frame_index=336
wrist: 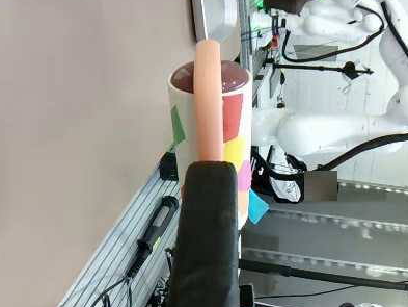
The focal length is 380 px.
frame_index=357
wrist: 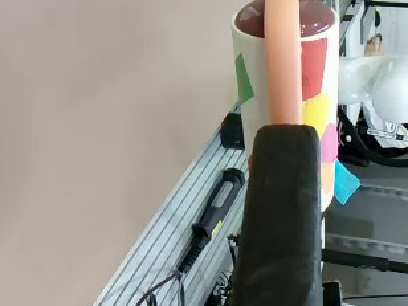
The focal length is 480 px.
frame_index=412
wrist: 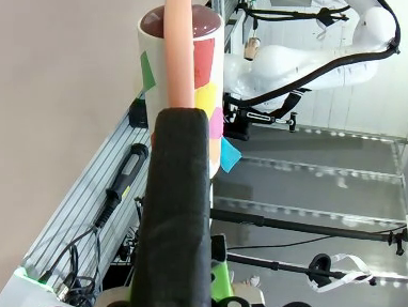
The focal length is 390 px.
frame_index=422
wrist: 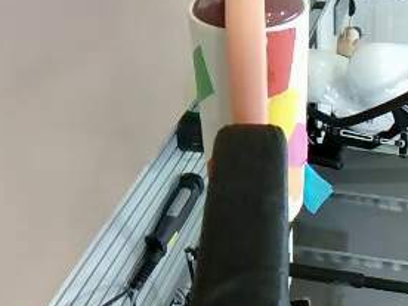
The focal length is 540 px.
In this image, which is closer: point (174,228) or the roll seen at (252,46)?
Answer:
the roll seen at (252,46)
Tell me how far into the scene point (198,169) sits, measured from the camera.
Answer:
108 cm
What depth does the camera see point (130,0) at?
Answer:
51 cm
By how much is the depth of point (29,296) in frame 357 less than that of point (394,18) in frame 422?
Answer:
345 cm
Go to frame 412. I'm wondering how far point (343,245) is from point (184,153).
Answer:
365 cm
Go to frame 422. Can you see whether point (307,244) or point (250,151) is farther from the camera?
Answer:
point (307,244)
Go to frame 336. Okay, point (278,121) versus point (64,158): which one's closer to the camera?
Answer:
point (64,158)
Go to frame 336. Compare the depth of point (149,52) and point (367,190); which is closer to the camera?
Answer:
point (149,52)
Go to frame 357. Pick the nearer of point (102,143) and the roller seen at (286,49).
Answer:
the roller seen at (286,49)
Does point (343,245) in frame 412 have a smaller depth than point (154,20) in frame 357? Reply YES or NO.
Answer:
NO
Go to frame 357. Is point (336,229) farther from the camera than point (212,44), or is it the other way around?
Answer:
point (336,229)
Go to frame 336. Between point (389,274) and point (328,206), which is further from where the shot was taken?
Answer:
point (328,206)
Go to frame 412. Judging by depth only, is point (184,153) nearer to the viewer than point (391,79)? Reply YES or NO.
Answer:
YES
